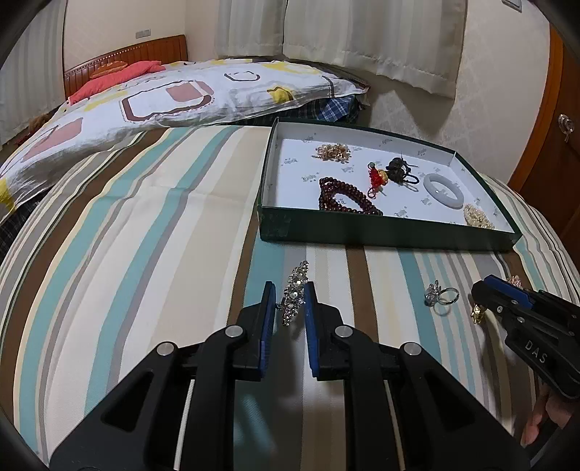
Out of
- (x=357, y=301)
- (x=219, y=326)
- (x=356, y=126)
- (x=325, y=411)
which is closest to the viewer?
(x=325, y=411)

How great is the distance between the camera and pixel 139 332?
0.363 ft

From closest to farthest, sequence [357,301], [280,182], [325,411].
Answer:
[325,411]
[357,301]
[280,182]

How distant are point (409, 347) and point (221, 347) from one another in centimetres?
6.6

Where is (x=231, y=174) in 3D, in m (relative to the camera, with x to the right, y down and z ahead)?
(-0.065, -0.067, 0.238)

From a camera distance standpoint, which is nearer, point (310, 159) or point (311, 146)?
point (310, 159)

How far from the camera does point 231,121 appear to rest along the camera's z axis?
1.691ft

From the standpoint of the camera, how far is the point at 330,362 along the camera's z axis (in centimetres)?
6.5

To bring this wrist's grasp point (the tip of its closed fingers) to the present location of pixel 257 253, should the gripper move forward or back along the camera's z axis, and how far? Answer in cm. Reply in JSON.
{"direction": "forward", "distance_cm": 3.6}

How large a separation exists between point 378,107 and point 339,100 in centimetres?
23.9

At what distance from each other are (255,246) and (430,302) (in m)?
0.14

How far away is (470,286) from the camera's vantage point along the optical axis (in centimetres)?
15.6

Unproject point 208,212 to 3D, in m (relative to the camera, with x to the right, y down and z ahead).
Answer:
(-0.073, -0.019, 0.192)

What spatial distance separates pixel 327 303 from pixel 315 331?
6.5 cm

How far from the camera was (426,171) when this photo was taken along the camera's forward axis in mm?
292

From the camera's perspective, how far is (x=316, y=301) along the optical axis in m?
0.10

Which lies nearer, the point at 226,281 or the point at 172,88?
the point at 226,281

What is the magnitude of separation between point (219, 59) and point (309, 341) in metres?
1.79

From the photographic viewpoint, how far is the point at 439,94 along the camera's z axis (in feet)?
1.75

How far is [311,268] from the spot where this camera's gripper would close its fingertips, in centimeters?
3.6

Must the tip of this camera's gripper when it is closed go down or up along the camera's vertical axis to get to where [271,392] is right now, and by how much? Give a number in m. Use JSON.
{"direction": "down", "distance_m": 0.052}

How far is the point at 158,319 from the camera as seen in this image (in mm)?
120

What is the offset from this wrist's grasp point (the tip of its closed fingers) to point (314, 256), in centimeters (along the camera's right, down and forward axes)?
(1.9, -1.8, 3.8)

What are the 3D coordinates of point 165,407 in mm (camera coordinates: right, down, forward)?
(-36, 50, 42)

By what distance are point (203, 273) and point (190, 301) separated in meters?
0.02

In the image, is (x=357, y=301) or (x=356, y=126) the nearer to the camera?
(x=357, y=301)

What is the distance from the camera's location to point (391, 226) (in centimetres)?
16.1
